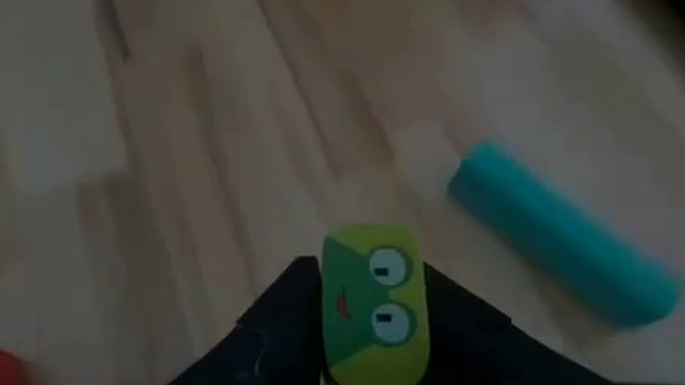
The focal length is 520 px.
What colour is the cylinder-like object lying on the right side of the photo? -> It is teal.
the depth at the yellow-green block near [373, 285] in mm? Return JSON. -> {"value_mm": 78}
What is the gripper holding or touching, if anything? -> The gripper is holding a small block with a cartoon face on it.
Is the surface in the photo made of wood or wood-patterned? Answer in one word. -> Yes
